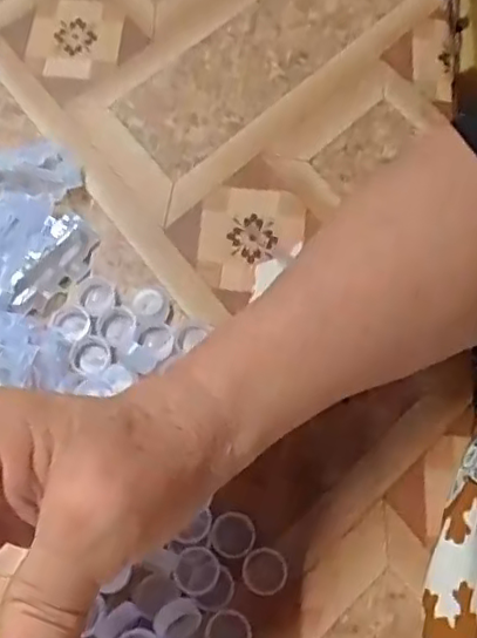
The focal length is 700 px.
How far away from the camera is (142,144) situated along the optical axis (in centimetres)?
41.0

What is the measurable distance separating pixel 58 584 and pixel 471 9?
46.3 centimetres

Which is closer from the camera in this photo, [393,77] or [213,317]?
[213,317]

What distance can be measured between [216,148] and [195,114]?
2.6 centimetres

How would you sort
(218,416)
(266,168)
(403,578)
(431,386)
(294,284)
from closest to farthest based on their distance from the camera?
(218,416)
(294,284)
(403,578)
(431,386)
(266,168)

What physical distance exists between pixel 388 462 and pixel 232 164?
0.186m

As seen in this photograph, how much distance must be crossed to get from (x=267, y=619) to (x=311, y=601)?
22mm

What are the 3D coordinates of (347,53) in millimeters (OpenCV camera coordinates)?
(66, -162, 432)

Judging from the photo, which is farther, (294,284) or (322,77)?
(322,77)

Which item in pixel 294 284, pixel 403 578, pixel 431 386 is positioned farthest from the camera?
pixel 431 386

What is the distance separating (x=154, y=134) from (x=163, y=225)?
62mm

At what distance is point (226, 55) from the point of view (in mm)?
439

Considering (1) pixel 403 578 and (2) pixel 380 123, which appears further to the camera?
(2) pixel 380 123

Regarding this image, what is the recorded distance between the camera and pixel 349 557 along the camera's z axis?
0.323 meters

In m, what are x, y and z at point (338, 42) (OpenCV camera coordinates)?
(0.062, -0.173, 0.442)

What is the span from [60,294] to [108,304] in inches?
1.05

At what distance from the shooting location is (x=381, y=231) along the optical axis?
0.301 m

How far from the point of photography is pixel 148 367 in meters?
0.351

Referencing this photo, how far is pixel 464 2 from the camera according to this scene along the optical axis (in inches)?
19.13

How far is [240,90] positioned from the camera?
0.425 metres

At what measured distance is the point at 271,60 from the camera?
434mm

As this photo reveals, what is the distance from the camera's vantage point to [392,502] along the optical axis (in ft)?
1.099

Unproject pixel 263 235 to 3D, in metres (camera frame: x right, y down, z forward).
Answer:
(0.013, -0.046, 0.386)
